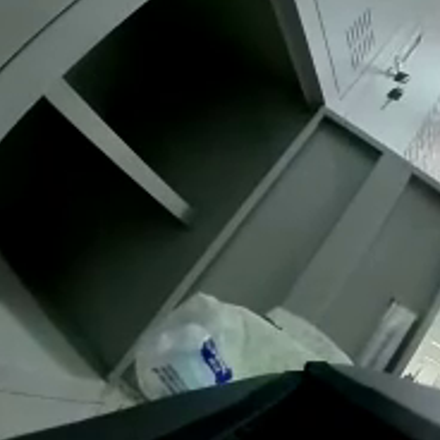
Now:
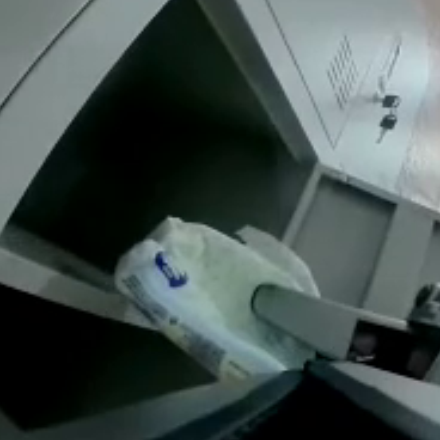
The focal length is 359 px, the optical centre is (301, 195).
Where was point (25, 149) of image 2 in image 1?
[115, 8]
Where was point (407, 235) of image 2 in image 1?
[385, 180]
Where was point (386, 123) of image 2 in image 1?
[393, 94]
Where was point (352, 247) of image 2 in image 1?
[335, 183]
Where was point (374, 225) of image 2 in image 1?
[358, 168]
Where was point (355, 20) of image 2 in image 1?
out of view
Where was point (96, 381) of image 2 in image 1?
[95, 255]
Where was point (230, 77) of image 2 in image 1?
[265, 17]
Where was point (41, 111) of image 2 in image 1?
out of view
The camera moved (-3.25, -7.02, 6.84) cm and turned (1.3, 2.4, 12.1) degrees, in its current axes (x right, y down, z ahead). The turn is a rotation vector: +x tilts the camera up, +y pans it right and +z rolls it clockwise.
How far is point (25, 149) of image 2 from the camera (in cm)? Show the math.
Match in image 1: (115, 8)
Lens distortion: too large to triangulate
Depth ≈ 13.8 cm
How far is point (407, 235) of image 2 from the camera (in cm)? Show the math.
Match in image 1: (385, 180)
Lens distortion: small
Corrected for the turn = (385, 180) rotated by (-1.3, -2.4, -12.1) degrees = (365, 173)
Parallax in y = 173 − 235 = -62 px
Pixels from centre = 173 − 195 = -22 px
Depth = (focal length × move down − pixels from centre × move ahead) ÷ parallax = (359 × (-7.02) − (-22) × 6.84) ÷ (-62) = (-2520.18 − (-150.48)) ÷ (-62) = -2369.7 ÷ (-62) = 38.2 cm
